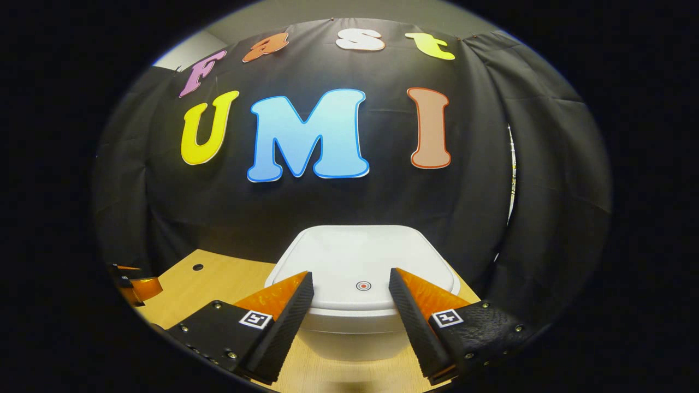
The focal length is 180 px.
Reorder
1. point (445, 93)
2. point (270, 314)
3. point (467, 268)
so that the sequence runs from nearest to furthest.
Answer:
point (270, 314)
point (445, 93)
point (467, 268)

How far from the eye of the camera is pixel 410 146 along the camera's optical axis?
0.456 meters

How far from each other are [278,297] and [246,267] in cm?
57.7

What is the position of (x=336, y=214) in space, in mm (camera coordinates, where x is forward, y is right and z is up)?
(494, -39, -41)

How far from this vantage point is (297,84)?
405mm

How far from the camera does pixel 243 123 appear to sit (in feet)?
1.384

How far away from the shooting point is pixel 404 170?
473 millimetres

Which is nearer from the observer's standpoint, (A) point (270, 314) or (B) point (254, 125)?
(A) point (270, 314)

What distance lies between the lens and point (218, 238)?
51.8 centimetres

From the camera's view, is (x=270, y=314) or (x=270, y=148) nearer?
(x=270, y=314)

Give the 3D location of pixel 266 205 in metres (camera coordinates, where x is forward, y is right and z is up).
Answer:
(0.485, -0.253, -0.014)

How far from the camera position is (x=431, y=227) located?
0.543 m

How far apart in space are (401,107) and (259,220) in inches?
23.24

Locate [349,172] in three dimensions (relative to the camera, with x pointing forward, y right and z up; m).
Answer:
(0.450, -0.003, 0.087)

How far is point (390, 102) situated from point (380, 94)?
0.135ft

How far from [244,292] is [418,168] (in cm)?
67.9

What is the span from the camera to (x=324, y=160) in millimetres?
444

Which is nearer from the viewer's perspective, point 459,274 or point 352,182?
point 352,182

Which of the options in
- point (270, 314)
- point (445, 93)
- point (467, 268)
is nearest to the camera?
point (270, 314)

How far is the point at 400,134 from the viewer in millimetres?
447

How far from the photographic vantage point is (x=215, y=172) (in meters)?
0.450

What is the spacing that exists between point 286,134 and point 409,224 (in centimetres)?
47.9

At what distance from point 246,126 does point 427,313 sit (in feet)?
2.004
